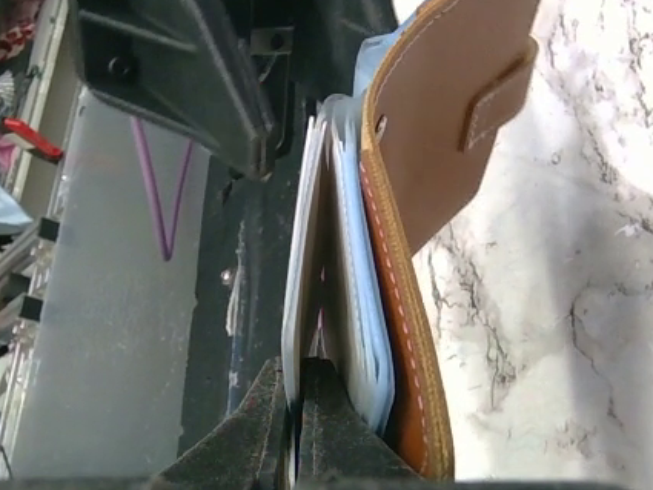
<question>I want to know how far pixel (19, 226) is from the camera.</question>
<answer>1.983 meters</answer>
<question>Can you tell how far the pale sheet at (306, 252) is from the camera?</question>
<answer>0.111 meters</answer>
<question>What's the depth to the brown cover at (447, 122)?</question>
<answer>0.155 meters</answer>
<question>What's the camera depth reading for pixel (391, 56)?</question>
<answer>0.127 meters</answer>
